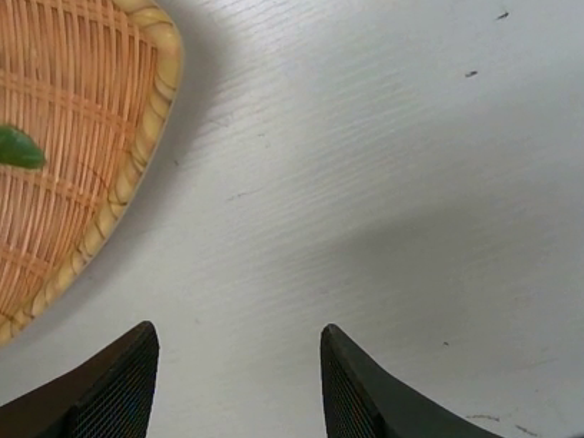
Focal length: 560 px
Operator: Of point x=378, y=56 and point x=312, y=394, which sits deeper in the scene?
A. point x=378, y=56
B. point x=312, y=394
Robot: B.
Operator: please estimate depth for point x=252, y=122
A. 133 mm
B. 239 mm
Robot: B.
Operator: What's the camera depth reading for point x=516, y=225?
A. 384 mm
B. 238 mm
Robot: B.
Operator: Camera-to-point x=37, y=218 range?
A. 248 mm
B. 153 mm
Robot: A.
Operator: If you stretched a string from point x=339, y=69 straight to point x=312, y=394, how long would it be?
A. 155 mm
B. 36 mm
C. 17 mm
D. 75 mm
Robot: A.
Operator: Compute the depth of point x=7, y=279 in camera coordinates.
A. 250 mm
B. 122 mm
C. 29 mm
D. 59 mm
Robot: A.
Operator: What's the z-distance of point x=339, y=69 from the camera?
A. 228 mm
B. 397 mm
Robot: A.
